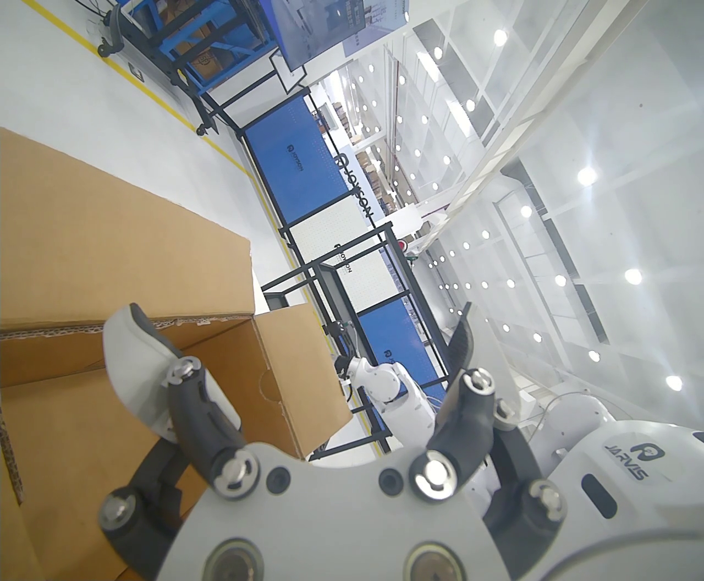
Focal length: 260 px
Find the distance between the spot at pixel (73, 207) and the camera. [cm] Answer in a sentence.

The estimated depth of the spot at pixel (73, 207) from the camera is 17.2cm.

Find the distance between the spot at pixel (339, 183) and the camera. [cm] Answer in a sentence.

The estimated depth of the spot at pixel (339, 183) from the camera is 313.1cm.

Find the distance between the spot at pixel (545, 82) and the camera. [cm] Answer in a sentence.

The estimated depth of the spot at pixel (545, 82) from the camera is 316.5cm.

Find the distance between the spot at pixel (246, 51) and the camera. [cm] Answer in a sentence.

The estimated depth of the spot at pixel (246, 51) from the camera is 236.0cm.

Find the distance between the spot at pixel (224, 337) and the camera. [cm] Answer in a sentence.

The estimated depth of the spot at pixel (224, 337) from the camera is 41.6cm.

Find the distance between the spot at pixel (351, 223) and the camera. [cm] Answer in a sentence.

The estimated depth of the spot at pixel (351, 223) from the camera is 311.8cm.

